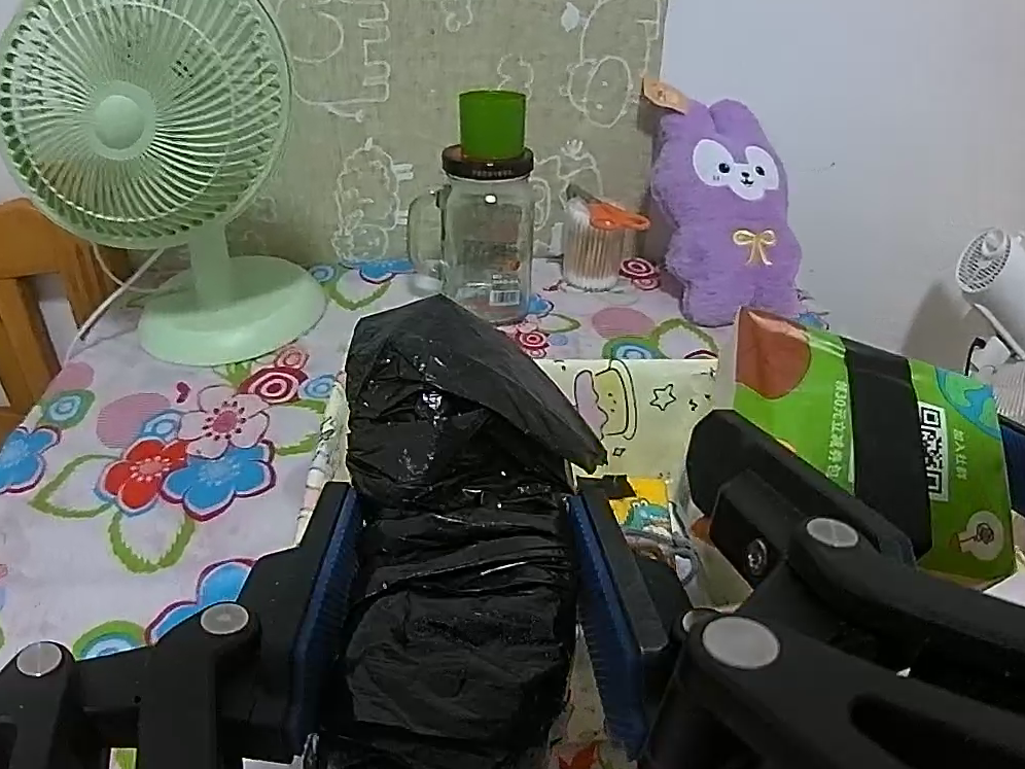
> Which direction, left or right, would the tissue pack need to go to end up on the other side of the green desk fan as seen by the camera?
left
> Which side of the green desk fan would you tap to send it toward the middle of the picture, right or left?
left
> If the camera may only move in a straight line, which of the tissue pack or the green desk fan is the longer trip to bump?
the green desk fan
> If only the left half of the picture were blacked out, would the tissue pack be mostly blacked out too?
no
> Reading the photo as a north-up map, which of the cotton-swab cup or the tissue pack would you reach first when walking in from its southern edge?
the tissue pack
